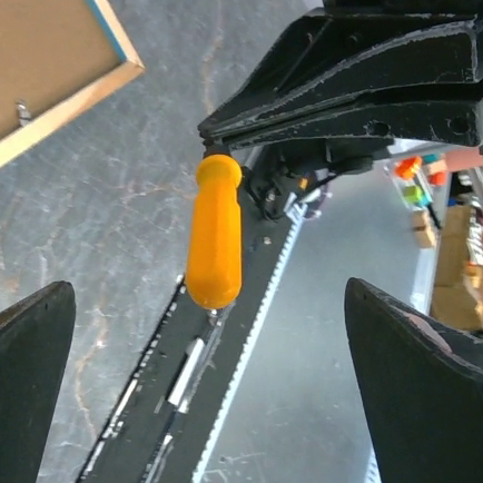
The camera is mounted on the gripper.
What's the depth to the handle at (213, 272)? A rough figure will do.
Around 6 in.
